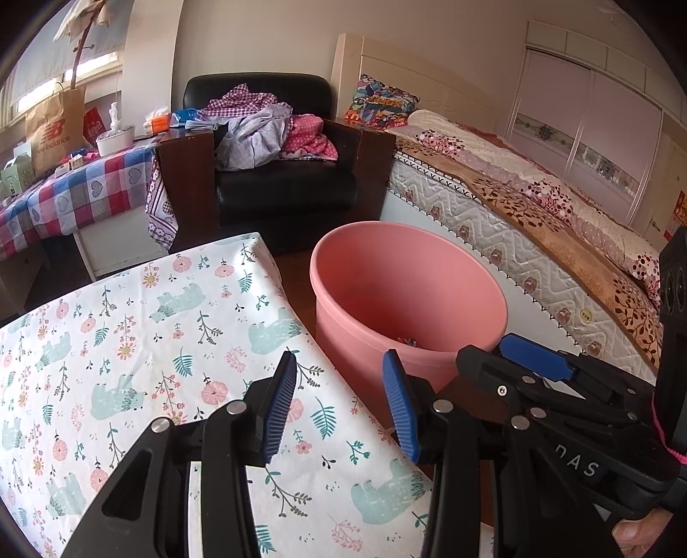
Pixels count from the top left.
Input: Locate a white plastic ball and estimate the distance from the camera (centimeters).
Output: I can't find the white plastic ball in this picture.
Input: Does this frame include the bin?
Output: yes
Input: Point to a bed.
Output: x=537, y=223
